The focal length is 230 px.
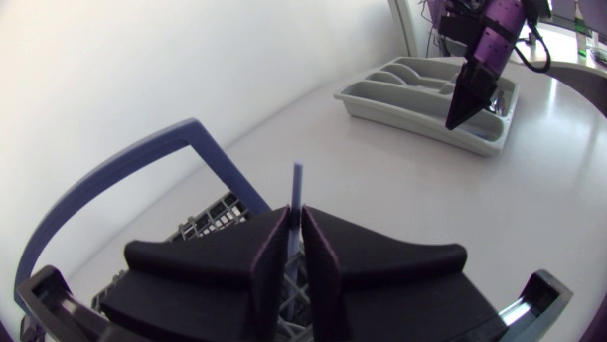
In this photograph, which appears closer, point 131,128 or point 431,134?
point 431,134

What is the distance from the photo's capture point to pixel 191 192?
46.9 cm

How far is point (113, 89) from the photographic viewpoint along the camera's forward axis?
369 millimetres

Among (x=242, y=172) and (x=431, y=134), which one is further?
(x=242, y=172)

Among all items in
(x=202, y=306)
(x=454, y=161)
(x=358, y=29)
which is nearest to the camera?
(x=202, y=306)

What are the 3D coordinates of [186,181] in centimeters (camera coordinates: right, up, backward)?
(-29.9, -3.1, -52.2)

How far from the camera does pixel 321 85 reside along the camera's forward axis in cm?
75.7

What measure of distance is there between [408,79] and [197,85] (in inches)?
21.54

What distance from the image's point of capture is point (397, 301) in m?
0.04

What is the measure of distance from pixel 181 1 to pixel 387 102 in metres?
0.58

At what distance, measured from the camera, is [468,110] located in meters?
0.21

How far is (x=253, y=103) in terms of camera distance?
0.62m

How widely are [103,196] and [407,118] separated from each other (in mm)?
715

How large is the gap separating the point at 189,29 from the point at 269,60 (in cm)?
25.9

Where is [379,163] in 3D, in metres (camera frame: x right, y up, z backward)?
(0.117, 0.010, -0.337)

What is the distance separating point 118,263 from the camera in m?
0.34

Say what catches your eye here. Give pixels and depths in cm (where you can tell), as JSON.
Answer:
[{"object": "thin blue stick", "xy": [297, 186]}, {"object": "drawer tray", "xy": [384, 91], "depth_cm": 44.2}, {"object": "basket", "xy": [211, 216]}]

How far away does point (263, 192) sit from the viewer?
38.2 centimetres
